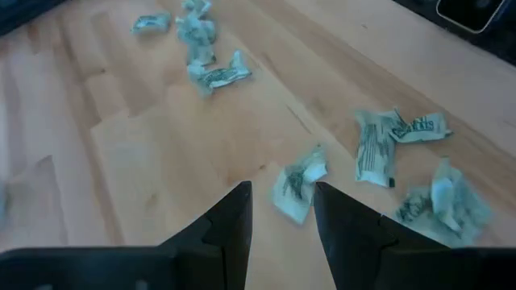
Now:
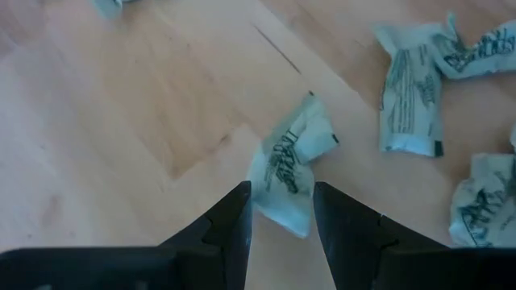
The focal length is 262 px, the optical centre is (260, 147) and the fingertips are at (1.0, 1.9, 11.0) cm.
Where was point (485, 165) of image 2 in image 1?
[414, 191]
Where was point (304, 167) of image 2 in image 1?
[307, 185]
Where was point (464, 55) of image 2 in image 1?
[403, 129]
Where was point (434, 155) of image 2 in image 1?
[388, 186]
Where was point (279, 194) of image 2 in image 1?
[291, 198]
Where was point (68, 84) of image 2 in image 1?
[173, 129]
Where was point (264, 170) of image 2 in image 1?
[284, 182]
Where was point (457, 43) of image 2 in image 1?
[401, 122]
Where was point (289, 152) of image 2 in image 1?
[300, 176]
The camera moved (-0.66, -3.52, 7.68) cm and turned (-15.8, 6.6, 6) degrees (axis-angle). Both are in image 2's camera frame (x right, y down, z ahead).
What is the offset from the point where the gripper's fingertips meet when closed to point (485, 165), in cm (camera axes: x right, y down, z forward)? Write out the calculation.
Same point in image 1: (414, 191)
Lens distortion: small
With the camera's turn undone = (414, 191) rotated by (15.8, -6.6, -6) degrees = (376, 104)
Parallax in x = 376 - 485 = -109 px
Pixels from centre = 376 - 260 = 116 px
Depth = (focal length · move right - pixels from centre · move ahead) / parallax = (262 · (-0.66) - 116 · 7.68) / (-109) = (-172.92 - 890.88) / (-109) = -1063.8 / (-109) = 9.8 cm
Right of the camera ≈ 8.6 cm
Down from the camera ≈ 0.7 cm
From the fingertips = (right, down, depth) - fingertips = (8.6, 0.7, 9.8) - (1.0, 1.9, 11.0) = (7.6, -1.2, -1.2) cm
Between the fingers? no
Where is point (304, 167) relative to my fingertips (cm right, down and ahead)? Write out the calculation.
Same point in image 1: (307, 185)
Lens distortion: small
With the camera's turn undone = (307, 185) rotated by (15.8, -6.6, -6) degrees = (276, 109)
Parallax in y = 109 - 167 = -58 px
Pixels from centre = 109 - 147 = -38 px
Depth = (focal length · move down - pixels from centre · move ahead) / parallax = (262 · (-3.52) - (-38) · 7.68) / (-58) = (-922.24 - (-291.84)) / (-58) = -630.4 / (-58) = 10.9 cm
Right of the camera = (x - centre x) · depth / focal length = (304 - 260) · 10.9 / 262 = 1.8 cm
Down from the camera = (y - centre y) · depth / focal length = (167 - 147) · 10.9 / 262 = 0.8 cm
From the fingertips = (right, down, depth) - fingertips = (1.8, 0.8, 10.9) - (1.0, 1.9, 11.0) = (0.8, -1.1, -0.1) cm
Between the fingers? maybe
